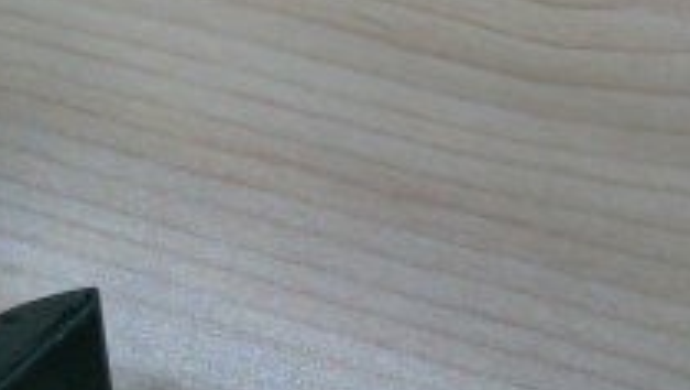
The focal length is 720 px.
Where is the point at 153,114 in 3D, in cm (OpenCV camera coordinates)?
(-3.2, -1.3, 12.6)

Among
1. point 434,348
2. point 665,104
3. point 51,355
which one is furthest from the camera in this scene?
point 665,104

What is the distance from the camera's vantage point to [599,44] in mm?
128

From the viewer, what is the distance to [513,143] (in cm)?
11.8

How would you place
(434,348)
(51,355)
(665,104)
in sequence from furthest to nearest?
1. (665,104)
2. (434,348)
3. (51,355)

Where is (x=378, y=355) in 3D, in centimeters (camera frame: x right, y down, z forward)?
(0.5, 2.3, 10.1)

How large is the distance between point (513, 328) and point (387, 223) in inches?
1.00

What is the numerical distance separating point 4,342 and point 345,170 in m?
0.060

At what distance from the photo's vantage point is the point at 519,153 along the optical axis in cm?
11.7

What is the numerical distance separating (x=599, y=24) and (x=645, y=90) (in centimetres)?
1.6

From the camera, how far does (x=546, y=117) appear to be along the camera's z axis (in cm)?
12.1

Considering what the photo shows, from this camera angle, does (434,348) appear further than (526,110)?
No

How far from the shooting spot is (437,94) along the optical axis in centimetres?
12.5

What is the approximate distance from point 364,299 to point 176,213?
0.033 metres

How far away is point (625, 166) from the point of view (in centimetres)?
11.4

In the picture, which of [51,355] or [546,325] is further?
[546,325]

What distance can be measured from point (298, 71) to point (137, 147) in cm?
3.0

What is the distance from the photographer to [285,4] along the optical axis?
0.138 metres

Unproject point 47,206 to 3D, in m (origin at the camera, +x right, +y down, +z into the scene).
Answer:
(-0.047, 0.002, 0.118)

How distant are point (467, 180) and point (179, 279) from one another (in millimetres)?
47

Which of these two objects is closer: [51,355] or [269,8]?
[51,355]

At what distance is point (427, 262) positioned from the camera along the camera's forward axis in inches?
4.24

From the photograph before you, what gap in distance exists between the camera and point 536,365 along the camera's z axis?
0.322 feet
